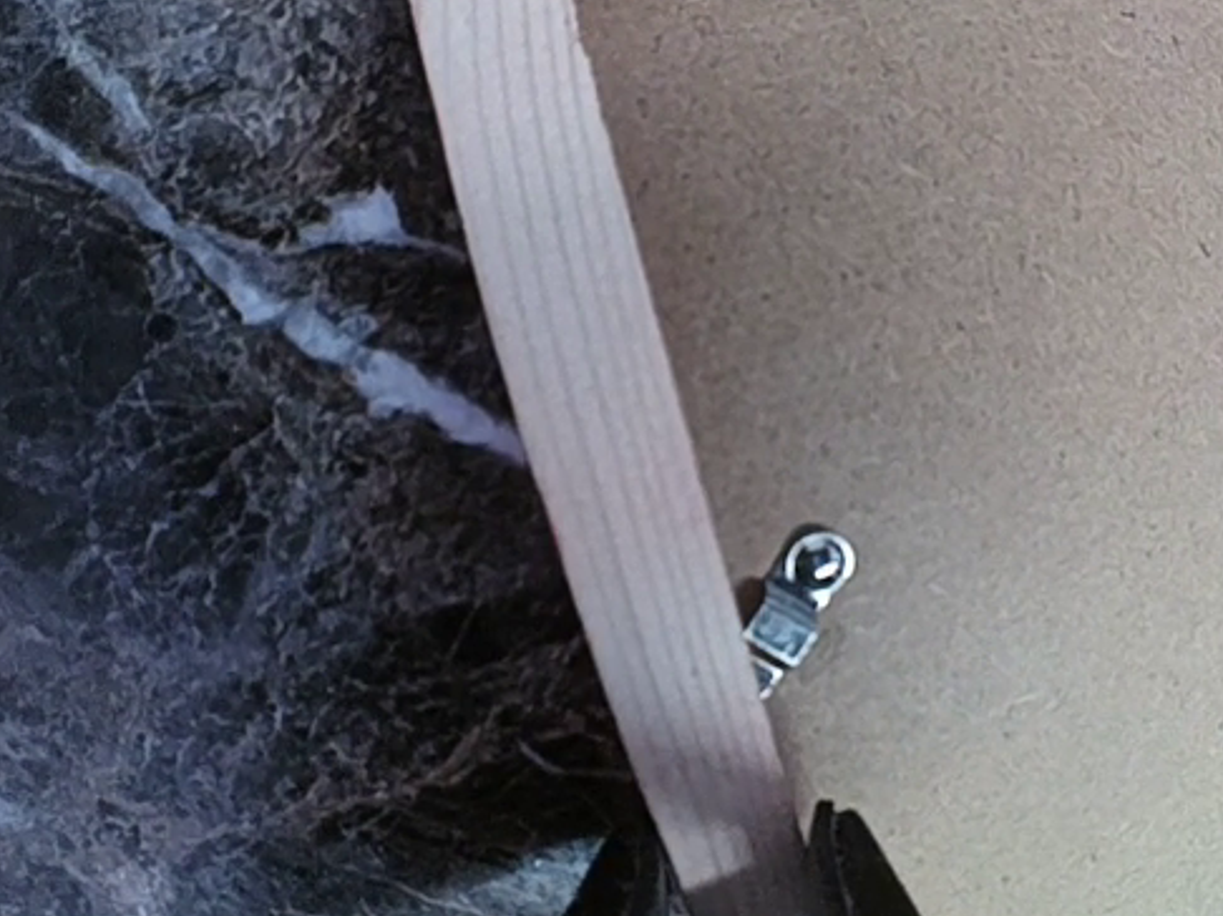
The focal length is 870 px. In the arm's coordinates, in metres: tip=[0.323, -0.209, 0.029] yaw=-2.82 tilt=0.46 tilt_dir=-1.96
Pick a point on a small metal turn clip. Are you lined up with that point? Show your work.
Small metal turn clip: pixel (816, 564)
Going straight down, the gripper lands at: (711, 805)
Gap right in the image ≈ 0.014 m
Gap up in the image ≈ 0.031 m
Image right, in the arm's axes = (cos(yaw), sin(yaw)) = (cos(-2.82), sin(-2.82)) = (-0.949, -0.316)
Image up, in the arm's axes = (-sin(yaw), cos(yaw)) = (0.316, -0.949)
Move = gap right · image right + gap up · image up = 0.014 · (-0.949, -0.316) + 0.031 · (0.316, -0.949) = (-0.003, -0.034) m
Goal = tip + move = (0.323, -0.209) + (-0.003, -0.034) = (0.320, -0.243) m
Length of the move = √((-0.003)² + (-0.034)²) = 0.034 m
Lined up (within 0.02 m)? 0.034 ≥ 0.02, so no
